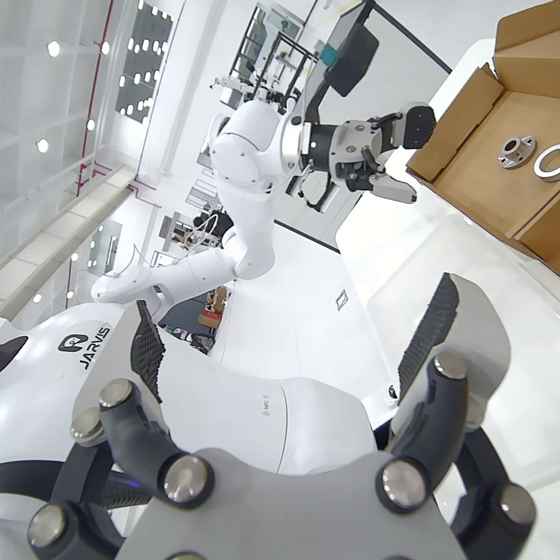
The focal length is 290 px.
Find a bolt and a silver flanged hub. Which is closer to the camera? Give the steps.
Bolt: pixel (116, 391), depth ≈ 7.9 cm
Silver flanged hub: pixel (517, 150), depth ≈ 41.4 cm
Depths: 7.9 < 41.4
Closer to the camera: bolt
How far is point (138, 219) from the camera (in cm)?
605.4
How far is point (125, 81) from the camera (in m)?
5.216
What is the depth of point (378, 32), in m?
0.795
